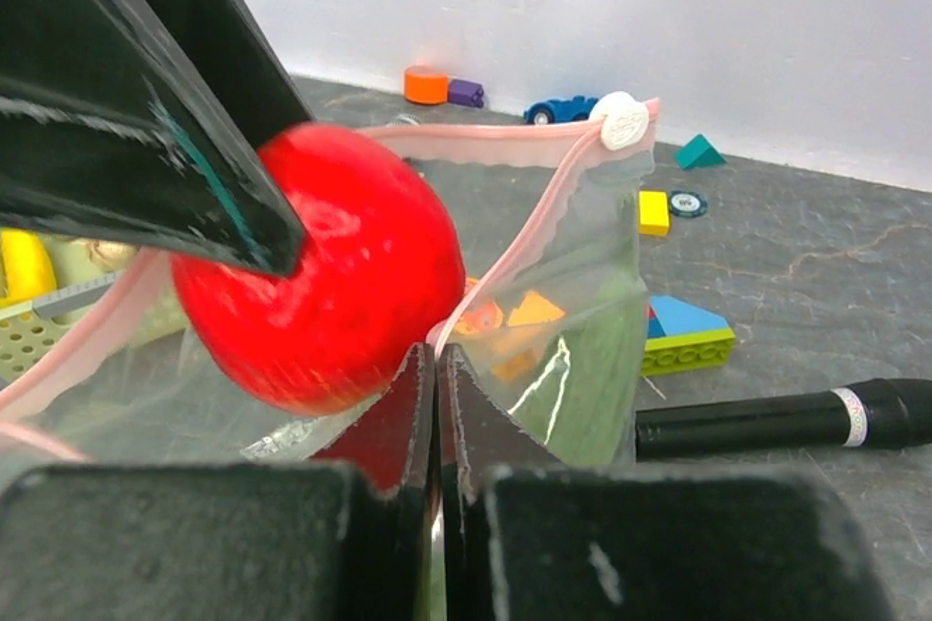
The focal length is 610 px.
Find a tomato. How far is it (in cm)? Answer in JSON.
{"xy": [309, 334], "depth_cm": 14.1}
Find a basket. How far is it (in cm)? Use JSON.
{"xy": [7, 337], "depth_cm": 43.0}
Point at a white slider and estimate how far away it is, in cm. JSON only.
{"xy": [627, 115], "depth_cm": 17.5}
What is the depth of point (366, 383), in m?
0.150
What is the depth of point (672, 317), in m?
0.445
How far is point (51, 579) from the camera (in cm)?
3.0
